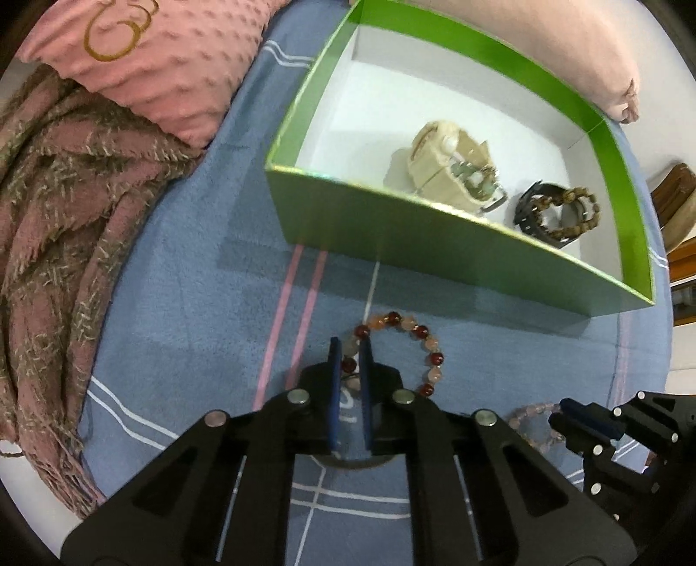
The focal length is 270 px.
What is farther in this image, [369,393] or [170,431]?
[170,431]

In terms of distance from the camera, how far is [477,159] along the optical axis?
0.422 ft

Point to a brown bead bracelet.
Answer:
[566, 209]

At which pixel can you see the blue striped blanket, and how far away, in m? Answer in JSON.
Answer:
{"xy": [174, 305], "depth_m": 0.118}

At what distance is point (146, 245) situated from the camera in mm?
121

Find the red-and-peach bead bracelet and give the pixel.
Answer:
(407, 346)

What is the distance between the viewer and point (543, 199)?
146 millimetres

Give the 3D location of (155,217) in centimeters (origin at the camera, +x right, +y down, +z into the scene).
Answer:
(-11.3, -3.6, 12.5)

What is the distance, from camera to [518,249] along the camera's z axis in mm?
90

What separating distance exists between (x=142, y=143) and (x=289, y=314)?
14.1cm

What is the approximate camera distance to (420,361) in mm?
130

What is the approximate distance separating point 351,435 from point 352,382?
0.03 meters

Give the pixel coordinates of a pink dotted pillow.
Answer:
(174, 57)

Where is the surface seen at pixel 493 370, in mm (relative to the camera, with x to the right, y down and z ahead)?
(86, 54, 135)

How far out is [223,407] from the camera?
0.368 ft

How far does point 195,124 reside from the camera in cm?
12.1

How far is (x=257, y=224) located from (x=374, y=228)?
66 mm

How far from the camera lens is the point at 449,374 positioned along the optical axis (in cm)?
13.1

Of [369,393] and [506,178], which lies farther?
[506,178]

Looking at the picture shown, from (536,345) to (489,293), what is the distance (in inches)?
2.16

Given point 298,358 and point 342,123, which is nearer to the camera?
point 298,358
